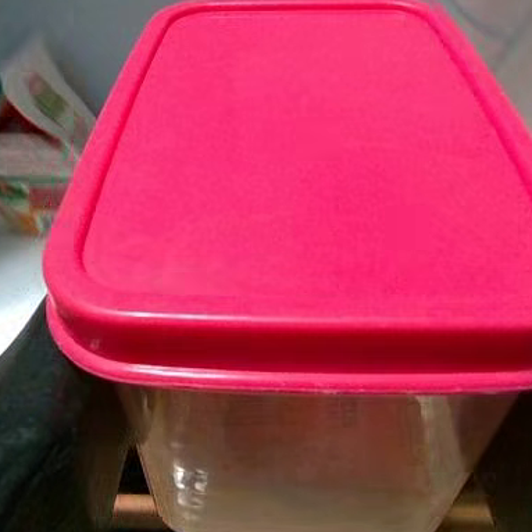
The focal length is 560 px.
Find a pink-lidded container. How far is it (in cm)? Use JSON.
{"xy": [321, 252], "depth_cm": 6.3}
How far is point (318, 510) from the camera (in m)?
0.088
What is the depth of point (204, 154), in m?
0.076
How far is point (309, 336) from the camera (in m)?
0.055
